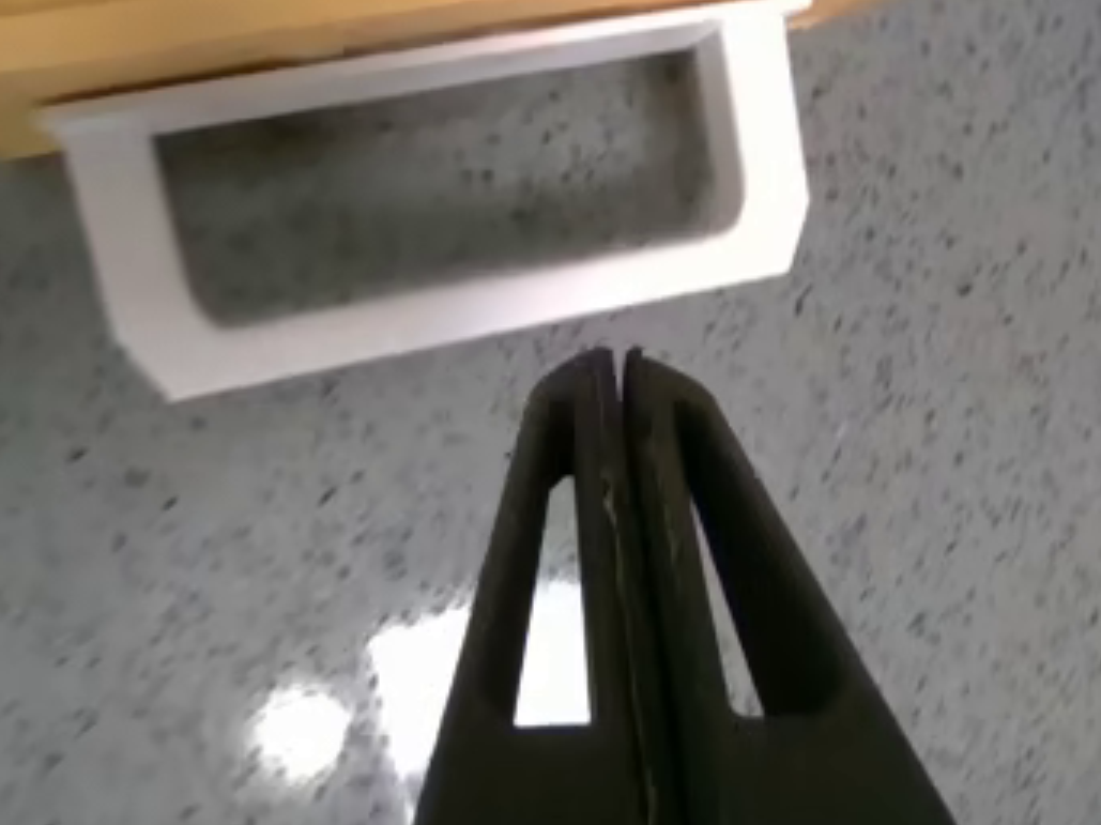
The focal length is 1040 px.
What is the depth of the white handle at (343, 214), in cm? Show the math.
Actual span ≈ 14.4 cm
Endpoints: (95, 256), (798, 139)
Span in the image = sqrt((798 - 95)^2 + (256 - 139)^2) = 713 px
Depth = focal length * actual span / span in the image = 1040 * 14.4 / 713 = 21.0 cm
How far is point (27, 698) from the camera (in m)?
0.241
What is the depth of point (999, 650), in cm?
30.0
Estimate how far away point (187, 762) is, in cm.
25.1
